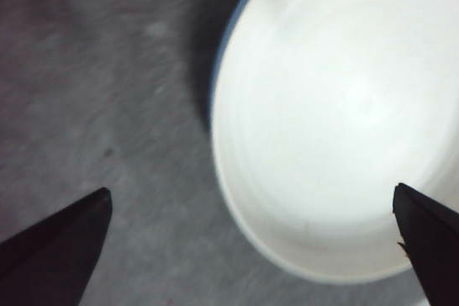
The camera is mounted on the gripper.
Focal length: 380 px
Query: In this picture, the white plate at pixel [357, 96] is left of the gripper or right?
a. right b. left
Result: a.
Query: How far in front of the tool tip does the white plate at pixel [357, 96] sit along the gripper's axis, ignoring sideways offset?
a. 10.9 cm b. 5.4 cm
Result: a.
